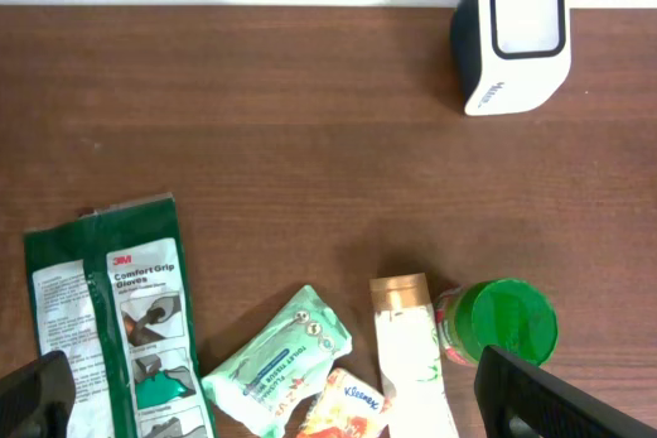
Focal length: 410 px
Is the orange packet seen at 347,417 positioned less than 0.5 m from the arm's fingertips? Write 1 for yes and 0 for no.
1
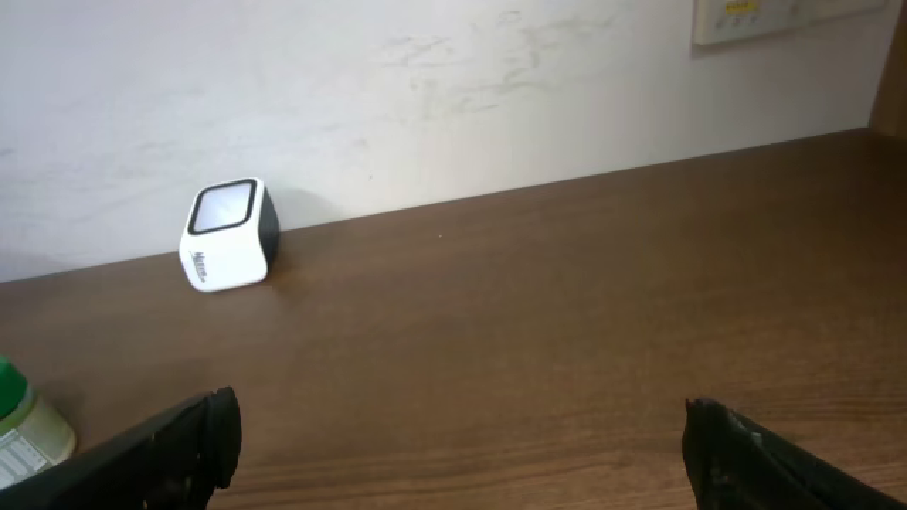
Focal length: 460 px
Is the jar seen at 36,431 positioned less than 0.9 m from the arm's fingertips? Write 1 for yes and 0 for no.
1
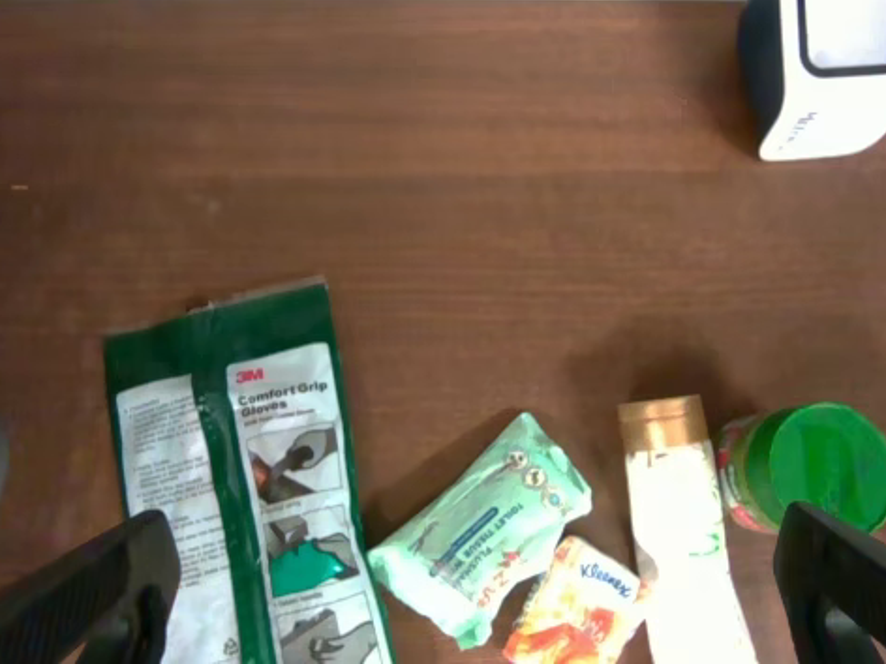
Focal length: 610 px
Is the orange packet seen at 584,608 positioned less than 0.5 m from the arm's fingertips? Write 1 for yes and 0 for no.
1
